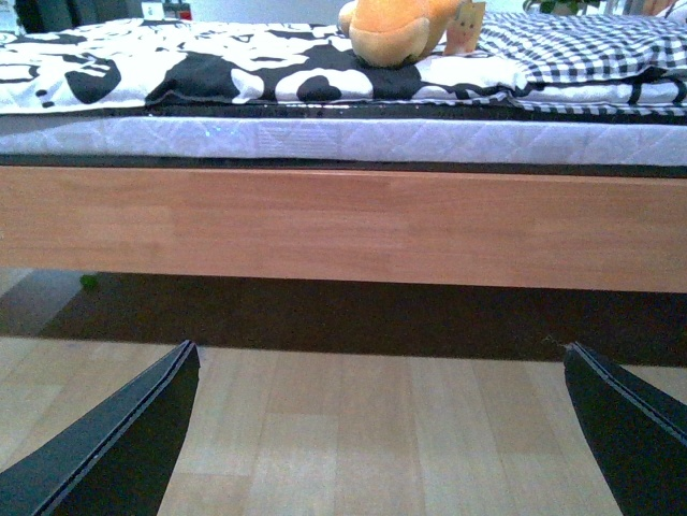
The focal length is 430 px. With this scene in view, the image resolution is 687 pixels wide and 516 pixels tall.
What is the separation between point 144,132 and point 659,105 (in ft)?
2.229

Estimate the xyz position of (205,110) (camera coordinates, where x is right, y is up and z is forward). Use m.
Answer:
(-0.182, 0.202, 0.562)

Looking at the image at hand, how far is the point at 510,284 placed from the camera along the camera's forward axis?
24.00 inches

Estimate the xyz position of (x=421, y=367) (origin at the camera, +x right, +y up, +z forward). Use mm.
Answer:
(154, -207, 847)

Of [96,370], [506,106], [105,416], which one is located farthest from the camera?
[96,370]

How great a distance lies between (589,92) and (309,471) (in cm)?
66.2

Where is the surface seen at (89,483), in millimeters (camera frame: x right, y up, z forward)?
(-38, -33, 63)

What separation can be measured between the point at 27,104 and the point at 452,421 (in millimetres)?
790

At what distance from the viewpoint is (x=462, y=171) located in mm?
564

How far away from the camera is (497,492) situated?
0.609m

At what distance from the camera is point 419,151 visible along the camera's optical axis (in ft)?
1.836

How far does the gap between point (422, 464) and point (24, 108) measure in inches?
29.70

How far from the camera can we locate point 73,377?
81.5 centimetres

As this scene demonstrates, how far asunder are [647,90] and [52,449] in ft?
2.326

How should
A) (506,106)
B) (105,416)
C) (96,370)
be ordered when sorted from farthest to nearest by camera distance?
(96,370)
(506,106)
(105,416)

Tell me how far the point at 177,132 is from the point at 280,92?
0.479ft

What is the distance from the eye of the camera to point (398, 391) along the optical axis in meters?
0.791

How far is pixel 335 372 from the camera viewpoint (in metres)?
0.835

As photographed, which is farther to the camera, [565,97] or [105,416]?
[565,97]

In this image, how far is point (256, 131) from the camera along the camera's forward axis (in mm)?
556

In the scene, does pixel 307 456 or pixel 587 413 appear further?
pixel 307 456

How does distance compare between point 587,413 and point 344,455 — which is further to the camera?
point 344,455

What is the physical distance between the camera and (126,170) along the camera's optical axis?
569 millimetres
